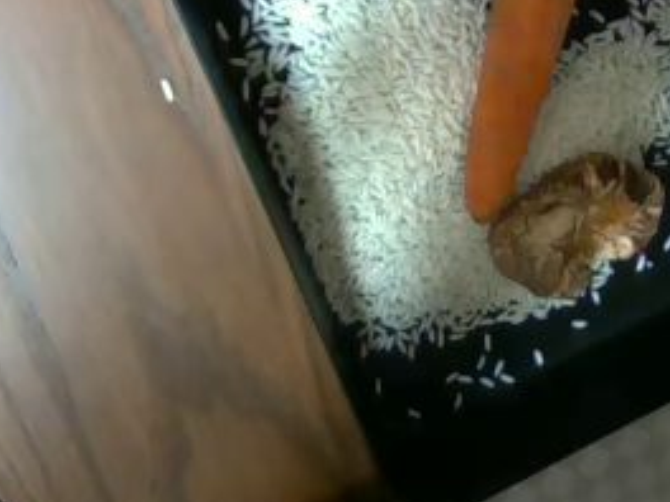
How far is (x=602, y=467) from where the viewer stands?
33.0cm

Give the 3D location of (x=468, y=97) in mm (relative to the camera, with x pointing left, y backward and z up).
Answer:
(-45, -271, 51)

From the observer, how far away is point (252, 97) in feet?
0.839

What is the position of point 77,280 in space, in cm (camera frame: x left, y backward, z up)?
(7.9, -26.5, -0.9)

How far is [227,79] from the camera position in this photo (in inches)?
9.84

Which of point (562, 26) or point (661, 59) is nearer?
point (562, 26)

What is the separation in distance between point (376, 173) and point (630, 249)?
0.095 metres

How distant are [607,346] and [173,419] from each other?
164mm

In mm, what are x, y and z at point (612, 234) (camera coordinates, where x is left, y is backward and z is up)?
(-96, -276, 6)

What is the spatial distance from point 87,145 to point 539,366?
0.585ft

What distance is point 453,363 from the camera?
0.301 metres

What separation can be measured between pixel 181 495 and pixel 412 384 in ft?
0.296

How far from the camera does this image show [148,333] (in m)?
0.276

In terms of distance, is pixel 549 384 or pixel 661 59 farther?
pixel 549 384

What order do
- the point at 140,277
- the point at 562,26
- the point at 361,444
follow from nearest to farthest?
1. the point at 562,26
2. the point at 140,277
3. the point at 361,444

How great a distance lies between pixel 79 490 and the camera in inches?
11.30

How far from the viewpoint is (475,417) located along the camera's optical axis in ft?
1.013

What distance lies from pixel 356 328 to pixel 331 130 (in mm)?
70

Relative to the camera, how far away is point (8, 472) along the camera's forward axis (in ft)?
0.916

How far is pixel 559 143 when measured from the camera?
0.280 meters

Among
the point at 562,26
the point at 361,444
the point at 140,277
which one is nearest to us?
the point at 562,26

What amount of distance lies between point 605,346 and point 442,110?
0.117 m
